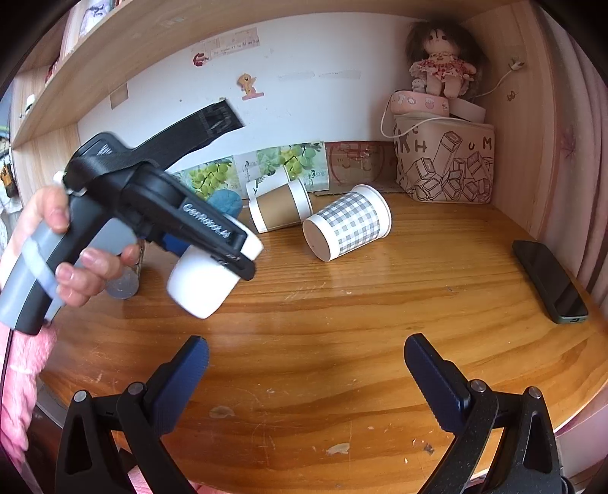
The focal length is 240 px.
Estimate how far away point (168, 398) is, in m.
0.065
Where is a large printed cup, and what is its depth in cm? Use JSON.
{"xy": [284, 206], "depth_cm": 31.5}
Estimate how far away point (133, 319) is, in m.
0.219
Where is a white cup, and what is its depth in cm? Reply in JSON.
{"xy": [360, 218], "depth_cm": 23.2}
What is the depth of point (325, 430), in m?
0.119
